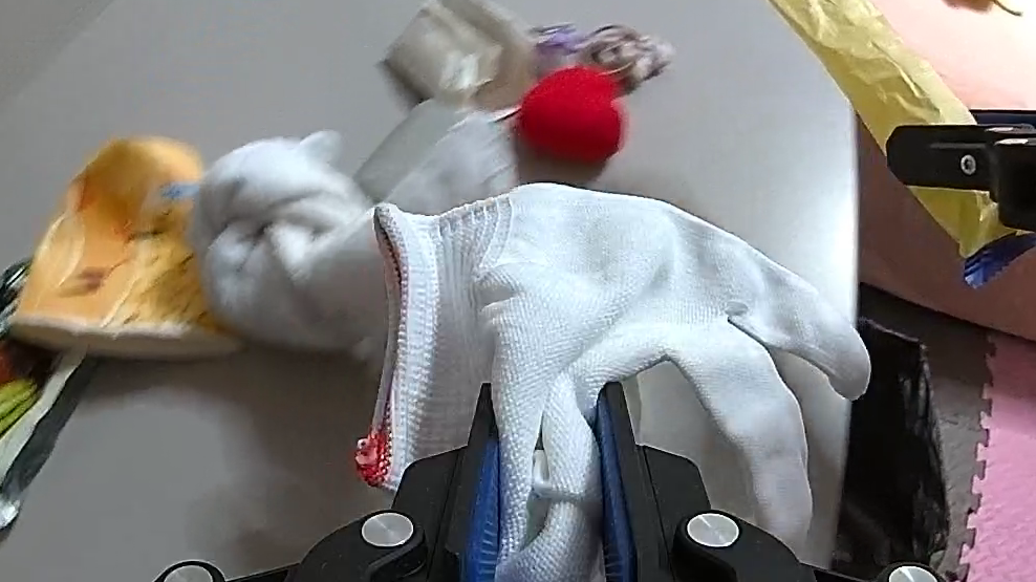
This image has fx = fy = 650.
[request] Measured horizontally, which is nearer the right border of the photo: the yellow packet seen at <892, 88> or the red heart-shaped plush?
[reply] the yellow packet
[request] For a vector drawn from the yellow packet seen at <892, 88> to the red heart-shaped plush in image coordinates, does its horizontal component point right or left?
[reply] left
